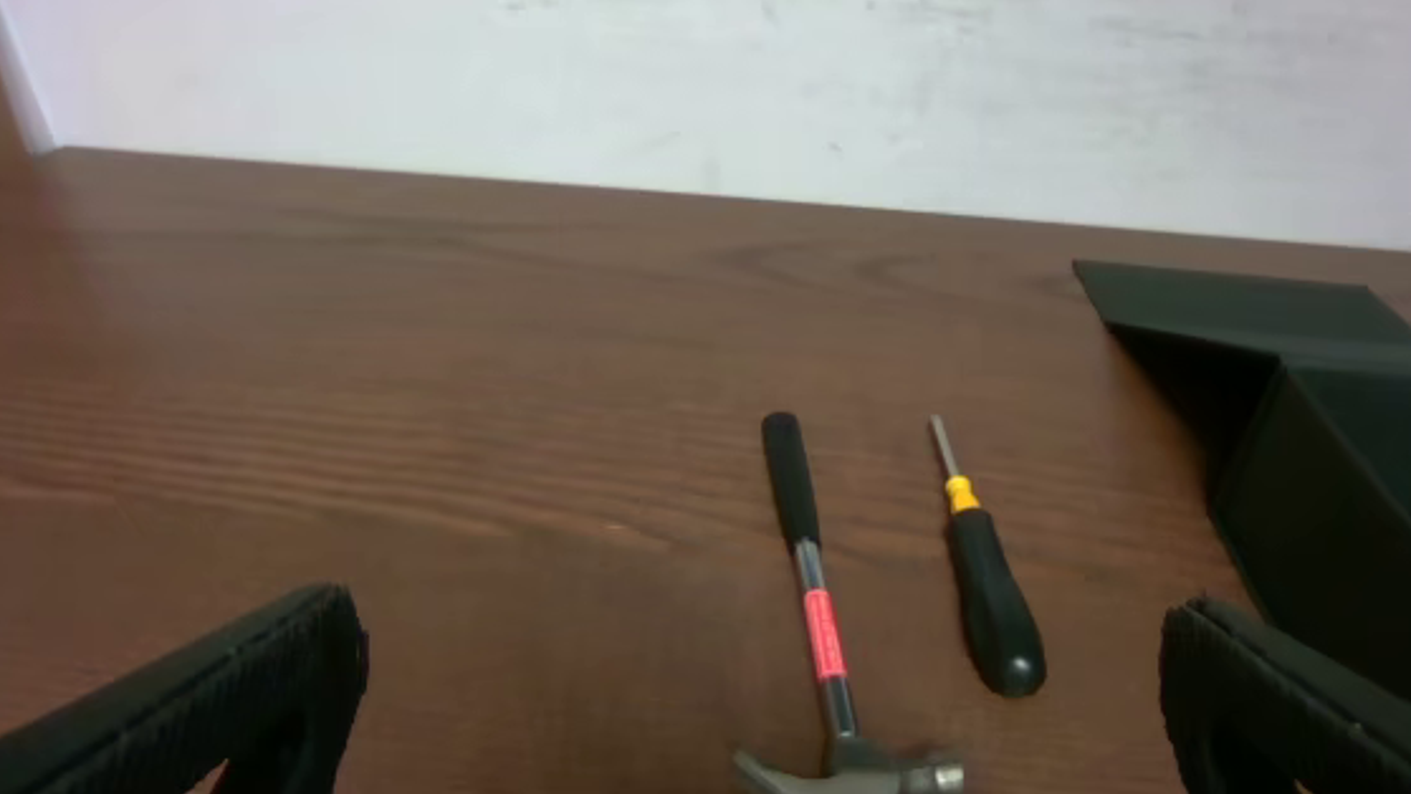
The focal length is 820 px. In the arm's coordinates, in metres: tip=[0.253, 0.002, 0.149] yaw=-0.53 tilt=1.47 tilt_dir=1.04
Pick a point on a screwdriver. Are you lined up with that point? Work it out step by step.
Screwdriver: pixel (1000, 625)
Spot straight below the gripper: below the picture
Gap right in the picture ~ 0.089 m
Gap up in the picture ~ 0.124 m
Picture right, in the arm's axes = (cos(yaw), sin(yaw)) = (cos(-0.53), sin(-0.53)) = (0.863, -0.506)
Picture up, in the arm's axes = (-sin(yaw), cos(yaw)) = (0.506, 0.863)
Move = gap right * picture right + gap up * picture up = 0.089 * (0.863, -0.506) + 0.124 * (0.506, 0.863) = (0.140, 0.062) m
New position = tip + move = (0.253, 0.002) + (0.140, 0.062) = (0.393, 0.064) m
Distance to move = sqrt(0.140**2 + 0.062**2) = 0.153 m
Lined up (within 0.02 m)? 0.153 >= 0.02, so no
